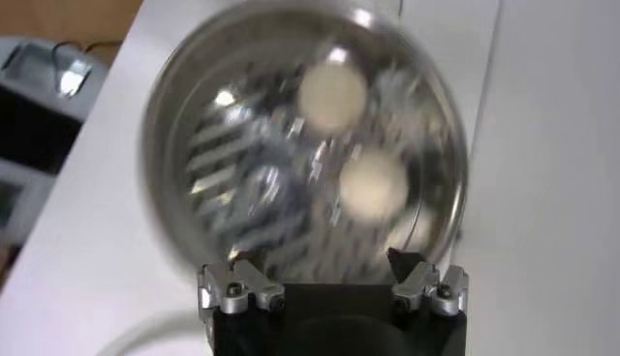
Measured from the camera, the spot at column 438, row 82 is 320 millimeters away.
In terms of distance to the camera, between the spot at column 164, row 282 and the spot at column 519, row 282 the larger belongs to the spot at column 519, row 282.
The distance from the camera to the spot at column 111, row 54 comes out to 1139 millimeters.
